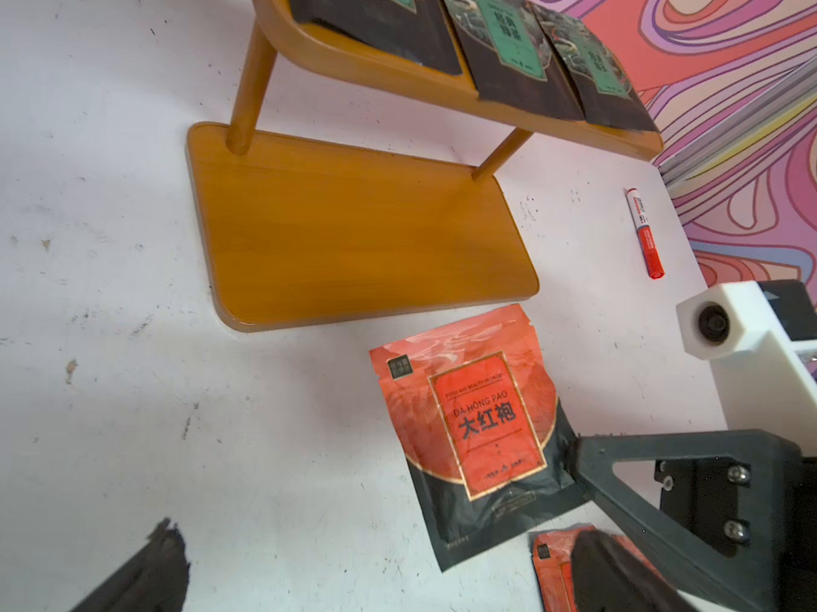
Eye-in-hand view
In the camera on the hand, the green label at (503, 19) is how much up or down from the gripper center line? 0.126 meters up
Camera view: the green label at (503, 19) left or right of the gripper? right
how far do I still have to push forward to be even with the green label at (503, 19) approximately 0.187 meters
